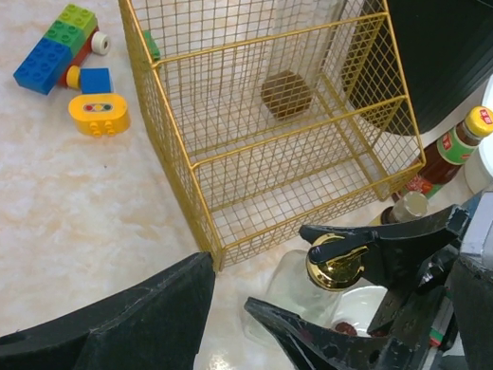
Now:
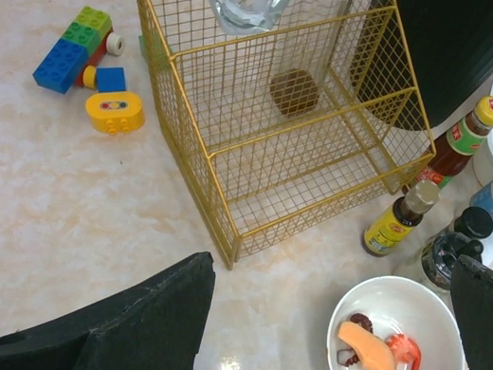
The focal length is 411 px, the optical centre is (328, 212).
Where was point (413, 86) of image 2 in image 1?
[404, 95]
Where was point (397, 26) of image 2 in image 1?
[389, 32]
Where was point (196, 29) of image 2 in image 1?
[182, 33]
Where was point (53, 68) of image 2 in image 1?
[35, 69]
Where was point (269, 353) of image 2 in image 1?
[253, 363]
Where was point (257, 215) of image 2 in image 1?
[243, 223]
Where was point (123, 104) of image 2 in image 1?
[108, 106]
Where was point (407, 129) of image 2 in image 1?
[397, 134]
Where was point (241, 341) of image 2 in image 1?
[225, 350]
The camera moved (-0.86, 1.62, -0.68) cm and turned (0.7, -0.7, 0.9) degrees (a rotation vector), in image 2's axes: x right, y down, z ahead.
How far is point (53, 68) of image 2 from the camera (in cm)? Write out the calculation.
Match in image 1: (35, 69)
Lens distortion: small
Corrected for the turn = (35, 69) rotated by (-0.7, 0.7, -0.9) degrees = (42, 80)
Parallax in y = 80 − 68 = 12 px
Pixels from centre = 80 − 212 = -132 px
Depth = (focal length × move down − pixels from centre × move ahead) ÷ parallax = (411 × 1.62 − (-132) × (-0.68)) ÷ 12 = (665.82 − 89.76) ÷ 12 = 576.06 ÷ 12 = 48.0 cm
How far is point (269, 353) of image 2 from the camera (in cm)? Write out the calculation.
Match in image 1: (253, 363)
Lens distortion: small
Corrected for the turn = (253, 363) rotated by (-0.7, 0.7, -0.9) degrees = (260, 370)
Parallax in y = 370 − 353 = 17 px
Pixels from centre = 370 − 212 = 158 px
Depth = (focal length × move down − pixels from centre × move ahead) ÷ parallax = (411 × 1.62 − 158 × (-0.68)) ÷ 17 = (665.82 − (-107.44)) ÷ 17 = 773.26 ÷ 17 = 45.5 cm
